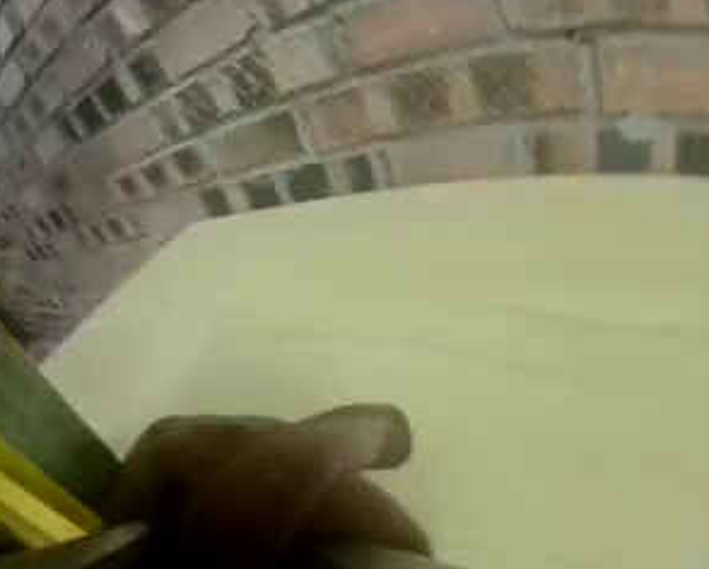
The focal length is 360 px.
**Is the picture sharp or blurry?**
Somewhat blurry

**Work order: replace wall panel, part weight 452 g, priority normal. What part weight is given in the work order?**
452 g

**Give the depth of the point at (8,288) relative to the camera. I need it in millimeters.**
~938 mm.

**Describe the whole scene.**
A broad, pale yellowish surface fills much of the view, with a wall of patterned brickwork behind it. In the lower left, a dark, rounded shape sits in the foreground beside something green and bright yellow.

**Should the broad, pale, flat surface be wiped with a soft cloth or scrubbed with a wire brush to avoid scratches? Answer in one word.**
Cloth

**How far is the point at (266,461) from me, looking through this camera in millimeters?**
~74 mm.

